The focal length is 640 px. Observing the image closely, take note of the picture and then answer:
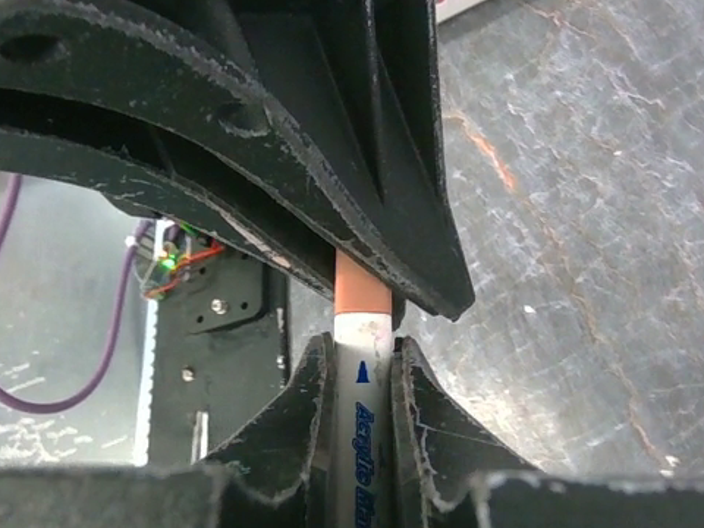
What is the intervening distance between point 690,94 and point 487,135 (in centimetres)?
12.1

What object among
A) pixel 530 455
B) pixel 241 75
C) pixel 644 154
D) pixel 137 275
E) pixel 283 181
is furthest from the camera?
pixel 137 275

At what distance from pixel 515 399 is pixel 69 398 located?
0.355 meters

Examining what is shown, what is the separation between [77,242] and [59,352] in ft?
0.351

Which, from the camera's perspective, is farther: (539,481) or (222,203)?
(222,203)

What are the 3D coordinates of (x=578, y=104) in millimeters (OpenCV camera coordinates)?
(142, -99, 392)

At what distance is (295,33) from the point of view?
12.5 centimetres

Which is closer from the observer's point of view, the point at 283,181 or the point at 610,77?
the point at 283,181

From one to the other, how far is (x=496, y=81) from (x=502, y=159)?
63mm

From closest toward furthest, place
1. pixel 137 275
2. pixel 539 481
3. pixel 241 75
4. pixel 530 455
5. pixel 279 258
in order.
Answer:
pixel 539 481 → pixel 241 75 → pixel 279 258 → pixel 530 455 → pixel 137 275

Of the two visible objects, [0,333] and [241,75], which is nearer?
[241,75]

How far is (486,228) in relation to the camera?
0.390 metres

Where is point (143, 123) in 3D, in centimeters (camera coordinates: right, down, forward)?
(-3.8, -2.5, 11.7)

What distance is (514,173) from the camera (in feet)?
1.298

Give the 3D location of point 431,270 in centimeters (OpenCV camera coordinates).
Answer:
(1.9, 0.2, 14.6)

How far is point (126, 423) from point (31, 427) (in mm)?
109

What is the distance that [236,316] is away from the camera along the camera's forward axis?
1.480 ft

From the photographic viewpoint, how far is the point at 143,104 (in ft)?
0.317

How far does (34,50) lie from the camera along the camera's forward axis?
0.081 m

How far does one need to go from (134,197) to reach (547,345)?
266 mm

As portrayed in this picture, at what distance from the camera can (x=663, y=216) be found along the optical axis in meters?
0.338

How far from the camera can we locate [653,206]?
0.343 m

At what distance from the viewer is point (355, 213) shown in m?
0.126
